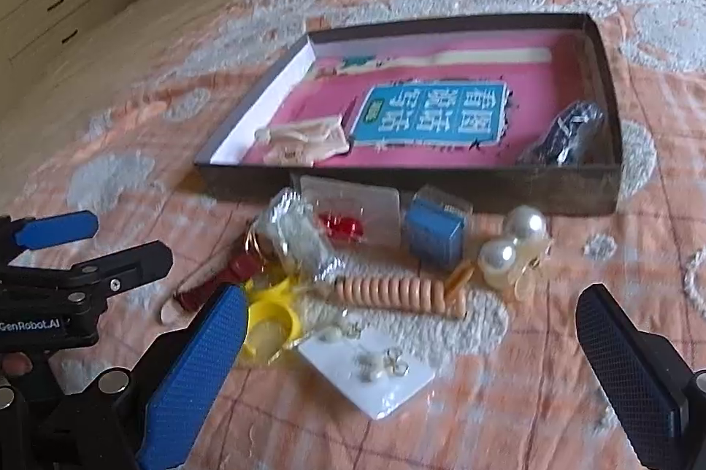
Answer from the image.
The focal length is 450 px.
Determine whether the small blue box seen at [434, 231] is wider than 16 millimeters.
Yep.
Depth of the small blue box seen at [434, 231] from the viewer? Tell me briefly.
The small blue box seen at [434, 231] is at a depth of 0.232 meters.
